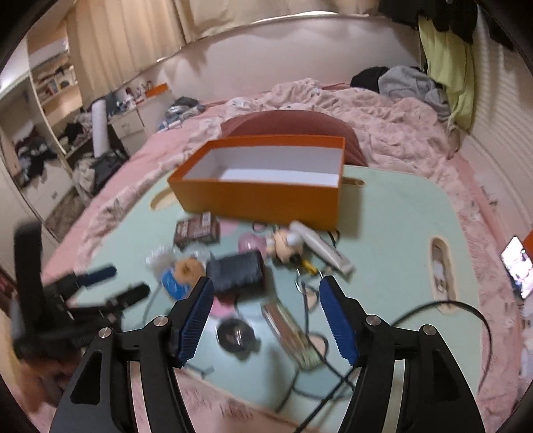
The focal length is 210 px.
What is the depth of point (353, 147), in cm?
34.6
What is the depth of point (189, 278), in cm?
19.3
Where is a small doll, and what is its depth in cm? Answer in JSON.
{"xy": [287, 244], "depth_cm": 20.2}
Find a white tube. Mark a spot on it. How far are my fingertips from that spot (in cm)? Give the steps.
Where the fingertips would meet: pixel (267, 283), depth: about 12.9 cm
White tube: pixel (323, 250), depth: about 20.4 cm
Forward = object depth - fingertip depth = 20.4 - 12.9 = 7.5 cm
Right of the fingertips: about 5.8 cm
Down from the fingertips: about -1.2 cm
Total distance = sqrt(forward^2 + right^2 + down^2) = sqrt(7.5^2 + 5.8^2 + (-1.2)^2) = 9.6 cm
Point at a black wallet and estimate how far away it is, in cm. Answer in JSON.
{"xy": [238, 271], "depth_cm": 19.2}
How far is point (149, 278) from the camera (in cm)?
23.8
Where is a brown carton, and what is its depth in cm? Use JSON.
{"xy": [197, 231], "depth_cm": 25.4}
